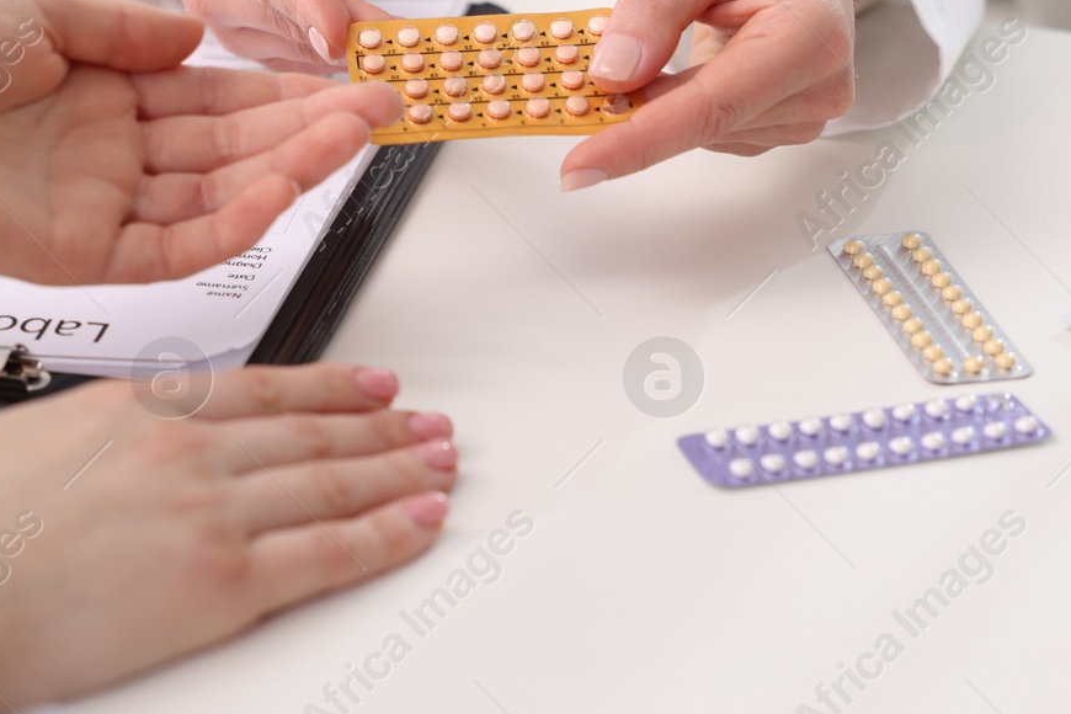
how long the orange blister pack at (488, 75) in real life
Give it in cm. Number only.
9.6
Please compute the straight-line distance between the purple blister pack at (864, 441) and the black clipboard at (11, 368). Give it in cm. Number only.
25.1
What's the biggest dimension of the purple blister pack at (864, 441)? Give it in cm. Number only.
10.2
